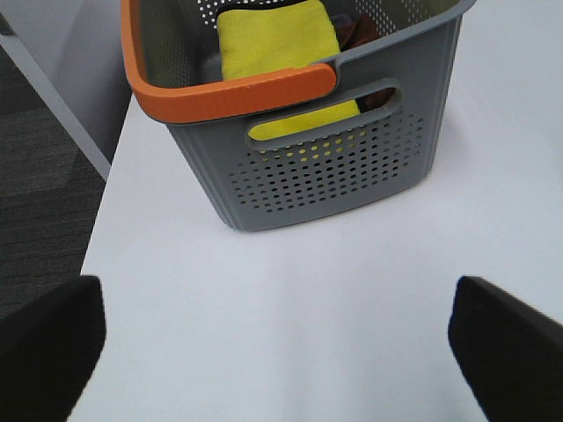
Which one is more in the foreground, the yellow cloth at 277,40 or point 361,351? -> point 361,351
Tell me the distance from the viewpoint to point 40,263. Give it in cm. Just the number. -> 147.4
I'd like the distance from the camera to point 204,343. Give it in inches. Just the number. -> 14.9
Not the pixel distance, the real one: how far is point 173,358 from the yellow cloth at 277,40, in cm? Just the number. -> 35.4
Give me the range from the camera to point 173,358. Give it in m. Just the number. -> 0.377
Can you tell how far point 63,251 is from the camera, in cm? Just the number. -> 148.1
